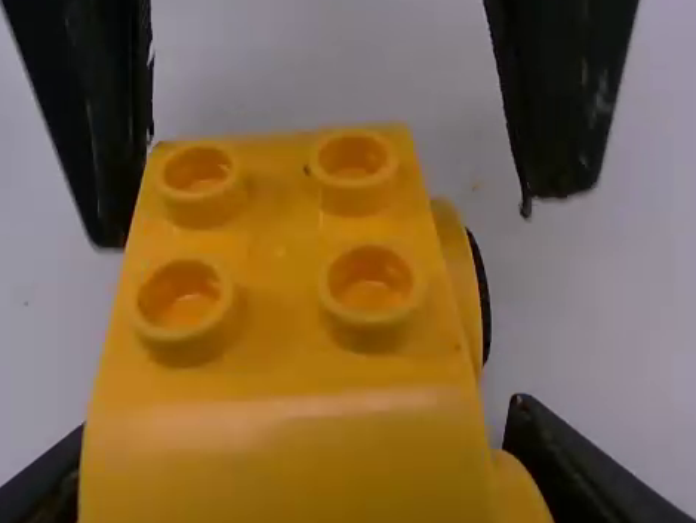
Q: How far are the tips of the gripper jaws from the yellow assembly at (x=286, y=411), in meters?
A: Roughly 0.039m.
